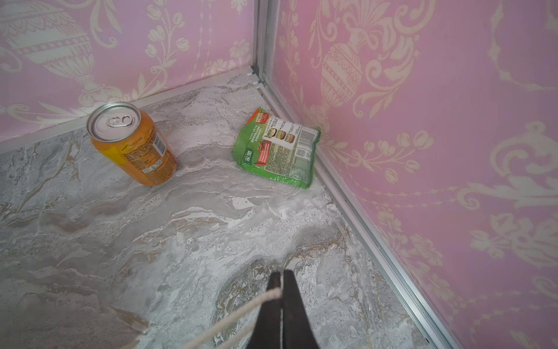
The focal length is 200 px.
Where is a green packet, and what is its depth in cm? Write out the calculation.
Pixel: (274, 149)
Opposite edges: (239, 133), (313, 162)
Size in pixels = sqrt((313 - 239)**2 + (162 - 133)**2) = 79 px
Real size ~ 14.3 cm
Distance from the camera = focal length * real size / size in pixels = 200 * 14.3 / 79 = 36.2 cm
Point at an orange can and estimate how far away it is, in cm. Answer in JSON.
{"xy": [126, 137], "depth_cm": 21.5}
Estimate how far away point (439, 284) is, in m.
0.312
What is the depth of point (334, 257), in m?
0.306
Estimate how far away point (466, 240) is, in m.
0.249
